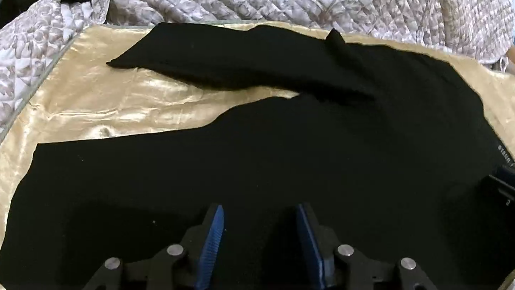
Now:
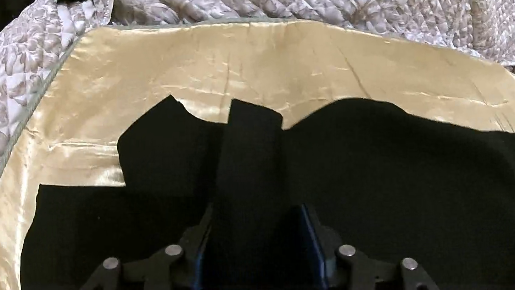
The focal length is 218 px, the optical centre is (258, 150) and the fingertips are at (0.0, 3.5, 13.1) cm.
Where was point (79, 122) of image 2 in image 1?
[75, 99]
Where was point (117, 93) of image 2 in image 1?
[108, 78]
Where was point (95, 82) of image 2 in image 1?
[90, 70]
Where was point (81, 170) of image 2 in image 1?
[74, 131]
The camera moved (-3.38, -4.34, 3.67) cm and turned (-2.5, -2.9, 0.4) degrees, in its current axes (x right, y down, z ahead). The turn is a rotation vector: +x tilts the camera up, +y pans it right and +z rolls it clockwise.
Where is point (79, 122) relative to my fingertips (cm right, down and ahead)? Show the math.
Same point in image 1: (75, 99)
Lens distortion: too large to triangulate
Estimated depth: about 17.4 cm
Right of the camera: about -19.1 cm
Down from the camera: about -3.0 cm
Offset = (right, down, depth) - fingertips = (-19.1, -3.0, 17.4) - (0.0, 3.5, 13.1) = (-19.1, -6.5, 4.3) cm
Is that point where the fingertips would close? no
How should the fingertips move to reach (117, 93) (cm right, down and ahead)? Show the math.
Same point in image 1: (108, 78)
Lens distortion: too large to triangulate
Estimated depth: about 20.2 cm
Right of the camera: about -15.8 cm
Down from the camera: about -6.4 cm
Offset = (right, down, depth) - fingertips = (-15.8, -6.4, 20.2) - (0.0, 3.5, 13.1) = (-15.8, -9.9, 7.1) cm
Is that point where the fingertips would close? no
